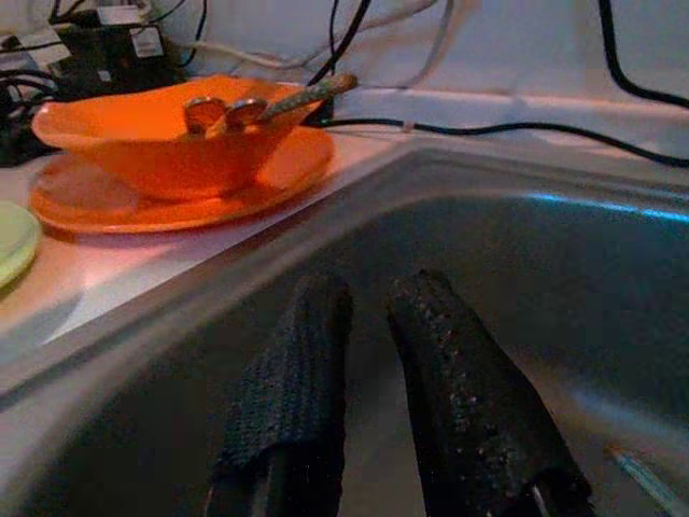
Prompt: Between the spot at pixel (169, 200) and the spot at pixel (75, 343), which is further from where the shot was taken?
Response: spot at pixel (169, 200)

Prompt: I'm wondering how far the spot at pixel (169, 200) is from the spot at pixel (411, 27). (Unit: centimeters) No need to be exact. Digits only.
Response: 27

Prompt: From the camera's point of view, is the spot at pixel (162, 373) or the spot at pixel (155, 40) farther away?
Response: spot at pixel (155, 40)

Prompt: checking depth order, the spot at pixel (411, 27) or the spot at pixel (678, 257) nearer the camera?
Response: spot at pixel (678, 257)

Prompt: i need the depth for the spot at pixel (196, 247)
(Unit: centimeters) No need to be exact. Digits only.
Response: 25

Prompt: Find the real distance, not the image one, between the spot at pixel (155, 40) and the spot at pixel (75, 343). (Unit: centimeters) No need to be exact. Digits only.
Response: 52

